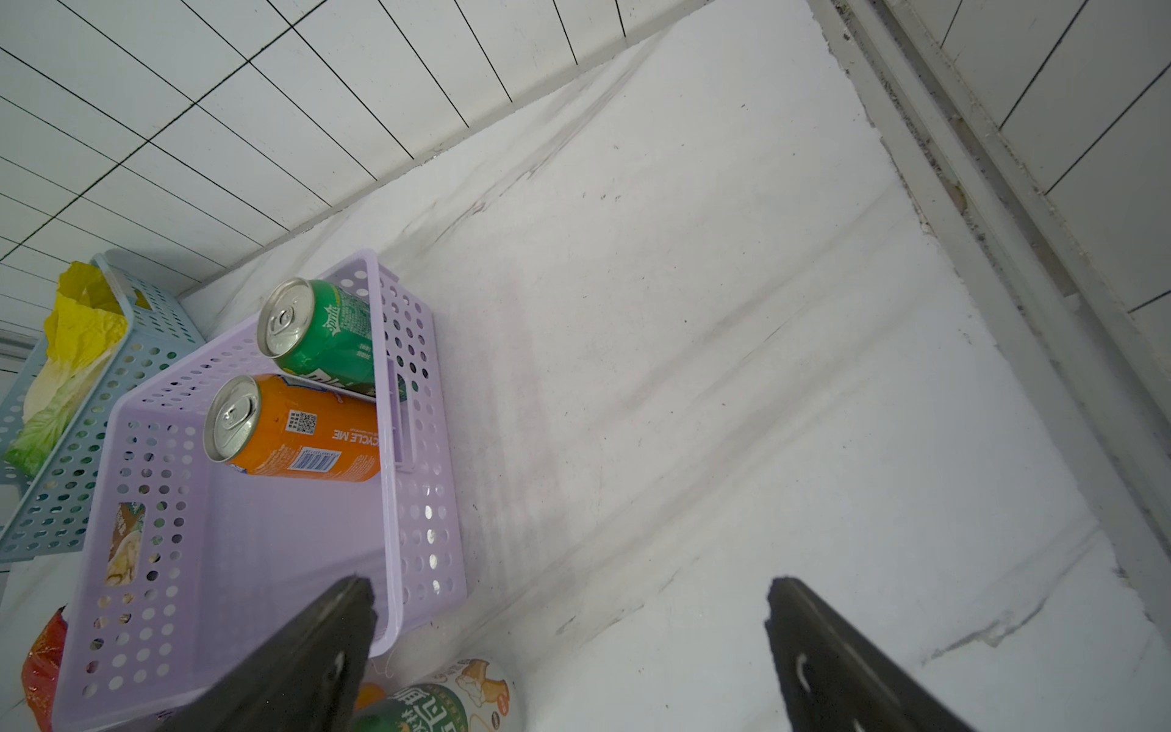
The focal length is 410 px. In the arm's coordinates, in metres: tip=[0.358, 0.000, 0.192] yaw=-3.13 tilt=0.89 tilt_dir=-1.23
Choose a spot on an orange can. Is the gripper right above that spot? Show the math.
Orange can: pixel (286, 428)
Where the gripper would land: (679, 560)
Gap right in the picture ≈ -0.238 m
Gap up in the picture ≈ 0.074 m
Picture right, in the arm's axes = (cos(yaw), sin(yaw)) = (cos(-3.13), sin(-3.13)) = (-1.000, -0.012)
Picture up, in the arm's axes = (-sin(yaw), cos(yaw)) = (0.012, -1.000)
Move = gap right * picture right + gap up * picture up = -0.238 * (-1.000, -0.012) + 0.074 * (0.012, -1.000) = (0.239, -0.071) m
Target = tip + move = (0.358, 0.000) + (0.239, -0.071) = (0.597, -0.071) m
Length of the move = sqrt(0.239^2 + (-0.071)^2) = 0.249 m
Lined up (within 0.02 m)? 0.249 >= 0.02, so no
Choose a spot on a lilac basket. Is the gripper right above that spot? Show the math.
Lilac basket: pixel (250, 542)
Where the gripper would land: (679, 560)
Gap right in the picture ≈ -0.403 m
Gap up in the picture ≈ 0.004 m
Picture right, in the arm's axes = (cos(yaw), sin(yaw)) = (cos(-3.13), sin(-3.13)) = (-1.000, -0.012)
Picture up, in the arm's axes = (-sin(yaw), cos(yaw)) = (0.012, -1.000)
Move = gap right * picture right + gap up * picture up = -0.403 * (-1.000, -0.012) + 0.004 * (0.012, -1.000) = (0.403, 0.001) m
Target = tip + move = (0.358, 0.000) + (0.403, 0.001) = (0.761, 0.001) m
Length of the move = sqrt(0.403^2 + 0.001^2) = 0.403 m
Lined up (within 0.02 m)? 0.403 >= 0.02, so no
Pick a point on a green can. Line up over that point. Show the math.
Green can: pixel (315, 321)
Where the gripper would land: (679, 560)
Gap right in the picture ≈ -0.207 m
Gap up in the picture ≈ 0.133 m
Picture right, in the arm's axes = (cos(yaw), sin(yaw)) = (cos(-3.13), sin(-3.13)) = (-1.000, -0.012)
Picture up, in the arm's axes = (-sin(yaw), cos(yaw)) = (0.012, -1.000)
Move = gap right * picture right + gap up * picture up = -0.207 * (-1.000, -0.012) + 0.133 * (0.012, -1.000) = (0.209, -0.131) m
Target = tip + move = (0.358, 0.000) + (0.209, -0.131) = (0.567, -0.131) m
Length of the move = sqrt(0.209^2 + (-0.131)^2) = 0.247 m
Lined up to begin with (within 0.02 m)? 0.247 >= 0.02, so no
